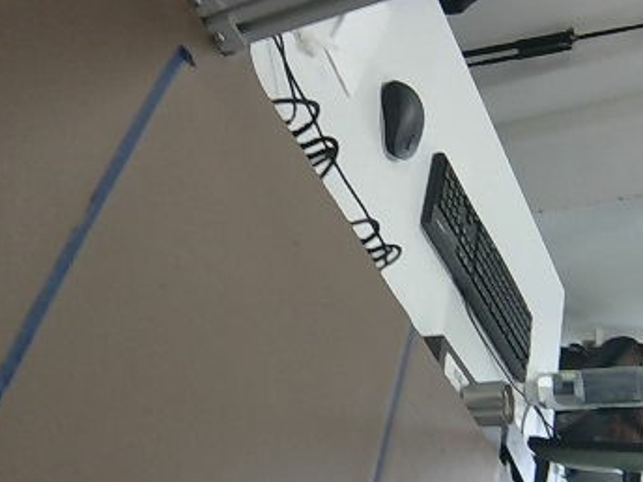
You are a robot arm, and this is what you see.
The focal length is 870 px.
How much larger is the depth of the point at (466,126) than that of the point at (410,275) in centimetres? Reply in plain English.

Close to 28.2cm.

Not the pixel distance, the real one: how far is the point at (466,126) from the point at (27,184) in centimetres? Reply in plain English.

I get 104.3cm.

The point at (273,238) or the point at (27,184), farther from camera? Reply in plain English.

The point at (273,238) sits farther back.

Find the depth of the point at (167,75). (Unit: centimetres) Reply in plain English.

That's 58.9cm.

Estimate how far from the lens the point at (77,210) is. (Unit: centimetres) Reply in plain English.

49.5cm from the camera.

